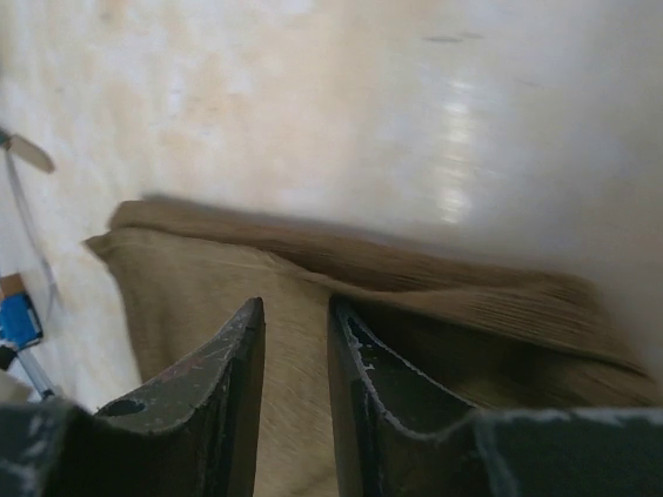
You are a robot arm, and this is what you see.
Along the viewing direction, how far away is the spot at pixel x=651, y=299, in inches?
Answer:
3.7 inches
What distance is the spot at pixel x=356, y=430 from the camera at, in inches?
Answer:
3.5 inches
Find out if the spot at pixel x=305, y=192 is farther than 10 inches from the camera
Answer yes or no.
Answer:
no
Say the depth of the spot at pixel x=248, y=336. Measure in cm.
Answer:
11.4 centimetres
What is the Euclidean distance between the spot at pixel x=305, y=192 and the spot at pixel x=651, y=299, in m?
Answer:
0.096 metres
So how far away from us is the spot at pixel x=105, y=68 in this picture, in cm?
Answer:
24.5 centimetres
